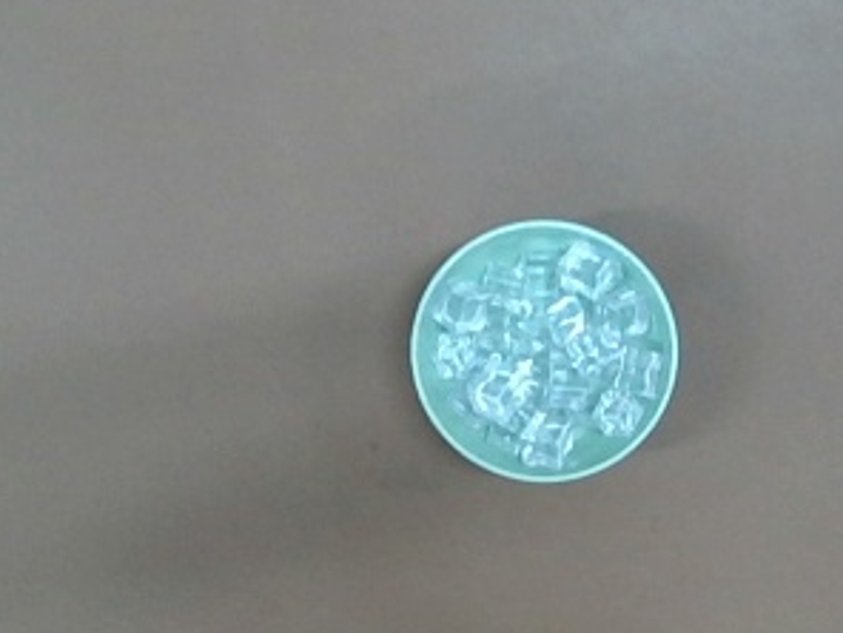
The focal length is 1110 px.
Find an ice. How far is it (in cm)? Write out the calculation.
Pixel: (539, 352)
Opposite edges: (448, 405), (654, 302)
Span in the image = √((654 - 448)² + (405 - 302)²) = 230 px
True span ≈ 11.9 cm
Depth = focal length × true span / span in the image = 1110 × 11.9 / 230 = 57.4 cm
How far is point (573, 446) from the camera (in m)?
0.58
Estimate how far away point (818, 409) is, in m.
0.61
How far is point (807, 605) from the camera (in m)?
0.63
